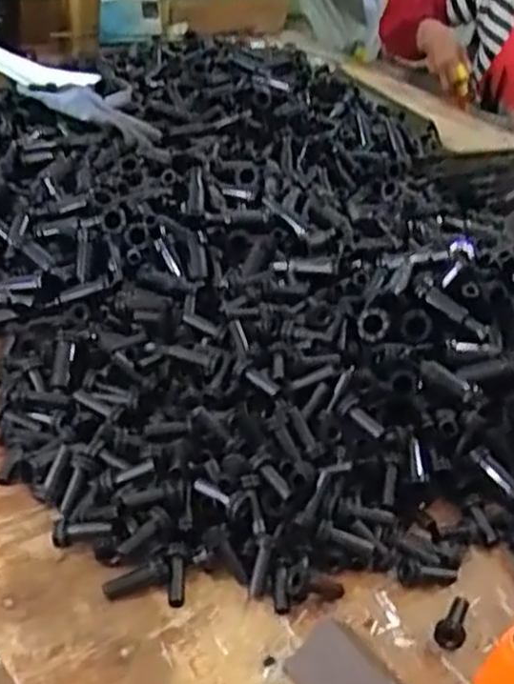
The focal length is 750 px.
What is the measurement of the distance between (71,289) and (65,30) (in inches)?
28.96

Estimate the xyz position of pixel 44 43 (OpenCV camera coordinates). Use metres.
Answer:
(-0.338, -0.467, 1.233)

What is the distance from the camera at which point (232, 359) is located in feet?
1.772

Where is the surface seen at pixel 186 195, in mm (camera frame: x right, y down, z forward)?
(-66, -131, 704)

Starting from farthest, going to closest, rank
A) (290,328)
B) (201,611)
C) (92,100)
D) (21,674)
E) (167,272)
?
(92,100) → (167,272) → (290,328) → (201,611) → (21,674)

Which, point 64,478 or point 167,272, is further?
point 167,272

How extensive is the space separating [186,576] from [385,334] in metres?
0.241

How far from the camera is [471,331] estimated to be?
60.4cm

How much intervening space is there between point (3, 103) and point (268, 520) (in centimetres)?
67.4

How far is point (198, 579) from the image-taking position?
1.467 ft

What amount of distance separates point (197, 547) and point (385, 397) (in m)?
0.190

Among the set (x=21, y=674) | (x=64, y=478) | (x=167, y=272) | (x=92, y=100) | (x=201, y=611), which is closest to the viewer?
(x=21, y=674)

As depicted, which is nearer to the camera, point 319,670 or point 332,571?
point 319,670

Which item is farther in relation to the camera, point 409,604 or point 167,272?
point 167,272

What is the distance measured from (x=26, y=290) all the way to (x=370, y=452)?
322mm

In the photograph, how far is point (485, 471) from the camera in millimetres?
536

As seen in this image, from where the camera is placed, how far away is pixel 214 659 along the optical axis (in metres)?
0.408

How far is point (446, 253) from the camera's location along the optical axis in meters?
0.641

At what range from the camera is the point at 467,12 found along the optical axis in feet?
5.216

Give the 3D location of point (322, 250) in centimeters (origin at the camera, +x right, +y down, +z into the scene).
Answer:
(5.6, -7.6, 66.3)

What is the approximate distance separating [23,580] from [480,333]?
37.8cm

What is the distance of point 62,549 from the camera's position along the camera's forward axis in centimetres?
44.8

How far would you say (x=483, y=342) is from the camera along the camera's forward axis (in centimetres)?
59.4
